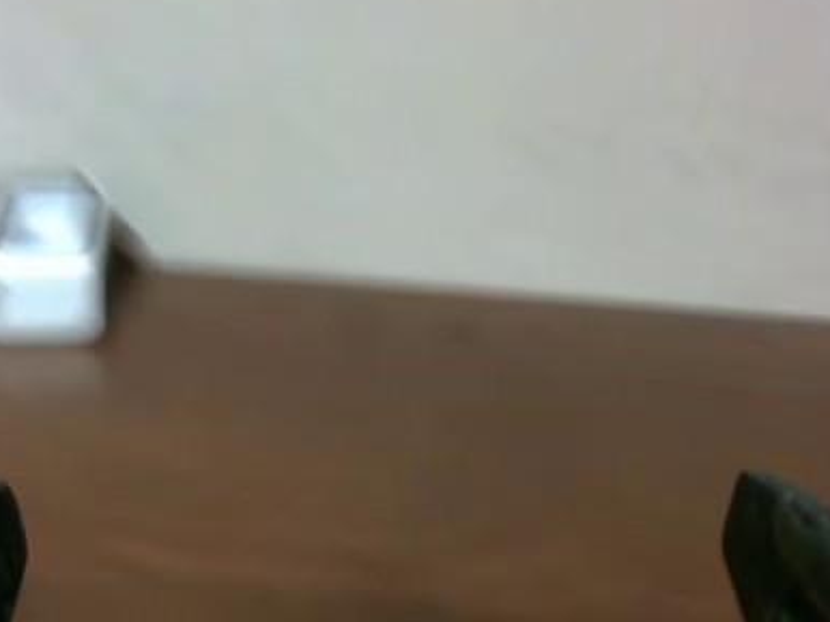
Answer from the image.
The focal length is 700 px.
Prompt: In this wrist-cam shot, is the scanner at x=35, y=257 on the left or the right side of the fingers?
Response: left

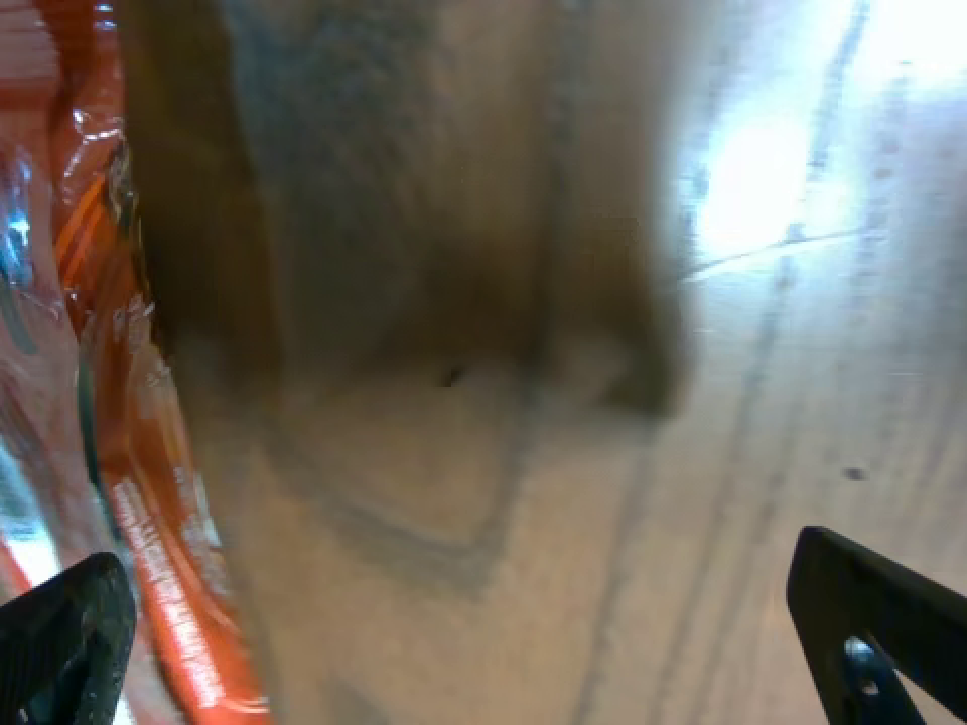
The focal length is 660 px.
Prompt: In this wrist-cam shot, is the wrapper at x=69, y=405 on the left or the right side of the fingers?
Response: left

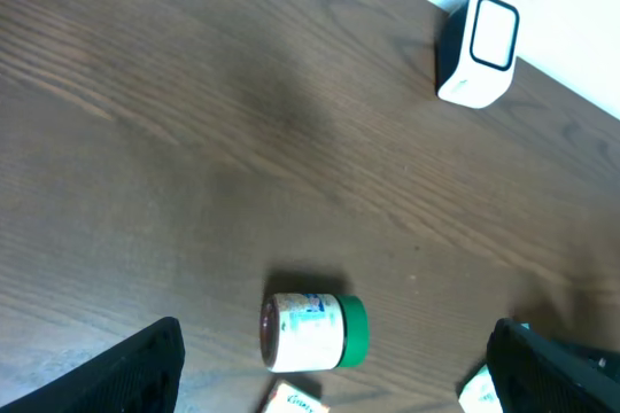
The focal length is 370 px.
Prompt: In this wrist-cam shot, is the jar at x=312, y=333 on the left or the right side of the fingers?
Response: left

